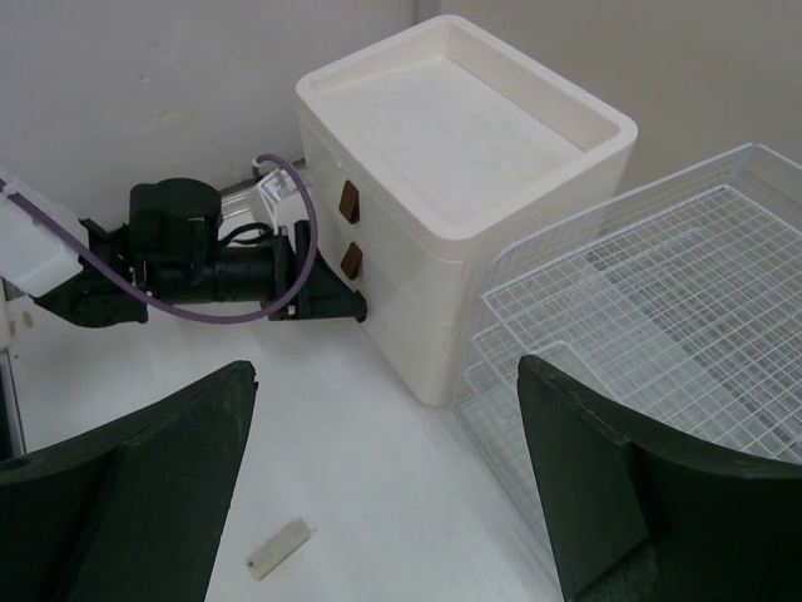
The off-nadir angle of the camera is 39°.
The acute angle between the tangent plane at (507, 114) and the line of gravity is 89°.
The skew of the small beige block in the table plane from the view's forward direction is 47°.
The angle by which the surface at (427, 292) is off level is 90°.
